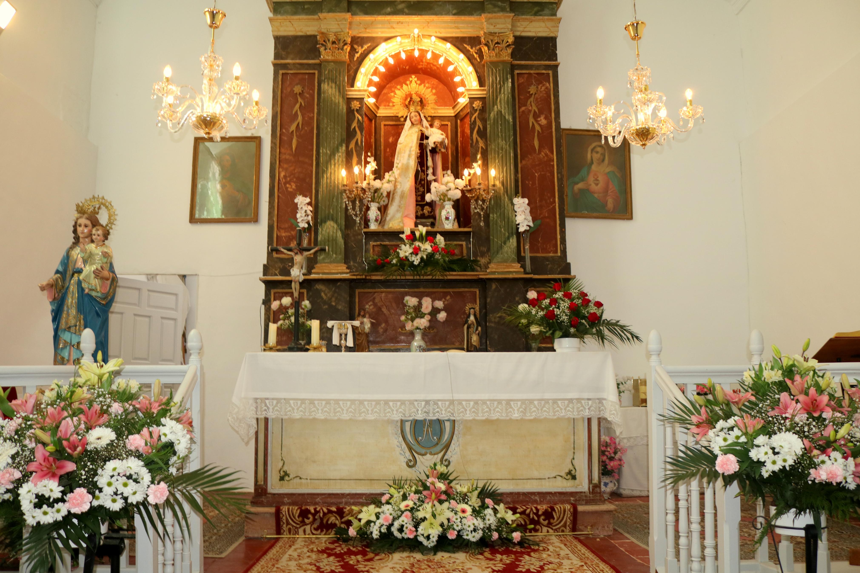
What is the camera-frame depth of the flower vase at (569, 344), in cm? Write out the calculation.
Edge pixels: (553, 344), (581, 344)
Actual size parallel to the image plane ≈ 23.4 cm
Size in pixels = 581 − 553 = 28 px
Focal length ≈ 700 px
Depth = focal length × actual size / size in pixels = 700 × 23.4 / 28 = 585.0 cm
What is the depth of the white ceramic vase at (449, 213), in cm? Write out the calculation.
Edge pixels: (446, 201), (449, 228)
Actual size parallel to the image plane ≈ 33.3 cm
Size in pixels = √((449 − 446)² + (228 − 201)²) = 27 px
Depth = focal length × actual size / size in pixels = 700 × 33.3 / 27 = 863.3 cm
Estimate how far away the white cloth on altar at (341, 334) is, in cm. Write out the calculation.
Edge pixels: (327, 325), (360, 325)
Actual size parallel to the image plane ≈ 31.1 cm
Size in pixels = 360 − 327 = 33 px
Depth = focal length × actual size / size in pixels = 700 × 31.1 / 33 = 659.7 cm
